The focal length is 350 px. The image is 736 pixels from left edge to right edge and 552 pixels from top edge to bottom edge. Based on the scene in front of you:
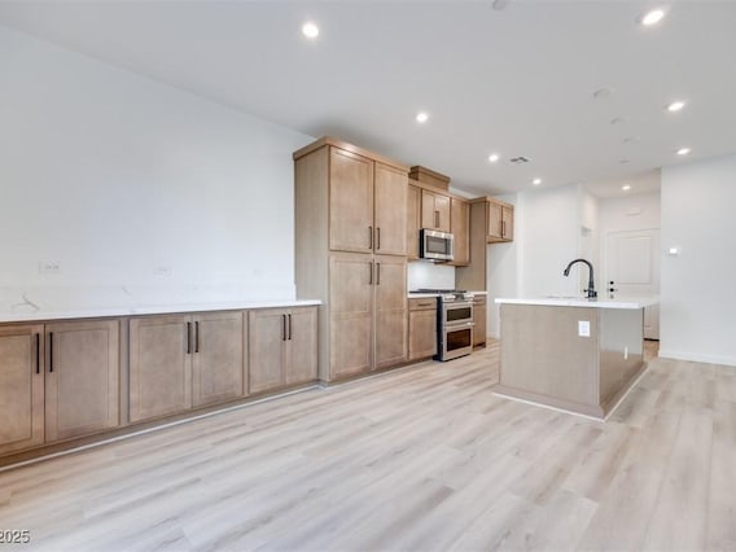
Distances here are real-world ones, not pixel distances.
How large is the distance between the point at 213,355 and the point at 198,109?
2.24m

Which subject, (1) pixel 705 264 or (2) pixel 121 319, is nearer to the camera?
(2) pixel 121 319

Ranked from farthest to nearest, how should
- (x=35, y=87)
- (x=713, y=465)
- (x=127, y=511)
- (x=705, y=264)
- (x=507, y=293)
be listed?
(x=507, y=293) > (x=705, y=264) > (x=35, y=87) > (x=713, y=465) > (x=127, y=511)

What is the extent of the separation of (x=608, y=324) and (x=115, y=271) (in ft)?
13.4

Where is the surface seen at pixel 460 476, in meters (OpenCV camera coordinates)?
(0.52, 1.12, 1.97)

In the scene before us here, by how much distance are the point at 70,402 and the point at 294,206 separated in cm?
256

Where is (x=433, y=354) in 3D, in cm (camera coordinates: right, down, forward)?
(89, 106, 475)

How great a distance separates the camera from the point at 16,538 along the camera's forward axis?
1.51 meters

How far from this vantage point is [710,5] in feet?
7.05

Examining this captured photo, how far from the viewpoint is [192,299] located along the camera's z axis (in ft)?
10.4

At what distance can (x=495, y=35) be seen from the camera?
243 centimetres

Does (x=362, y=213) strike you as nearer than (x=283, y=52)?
No

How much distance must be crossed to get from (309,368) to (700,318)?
17.5ft

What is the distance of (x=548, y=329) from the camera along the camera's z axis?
10.1 feet

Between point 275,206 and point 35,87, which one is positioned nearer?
point 35,87

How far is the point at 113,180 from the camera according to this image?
279cm

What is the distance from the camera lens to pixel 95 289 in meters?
2.66

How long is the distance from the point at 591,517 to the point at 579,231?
5444mm

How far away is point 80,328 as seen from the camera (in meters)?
2.29

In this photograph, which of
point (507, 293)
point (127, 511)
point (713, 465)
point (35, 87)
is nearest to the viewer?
point (127, 511)

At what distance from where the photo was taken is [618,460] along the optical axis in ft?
7.00

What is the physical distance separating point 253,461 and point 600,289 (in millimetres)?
7552

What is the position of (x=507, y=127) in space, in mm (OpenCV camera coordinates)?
(1552, -1653, 3897)
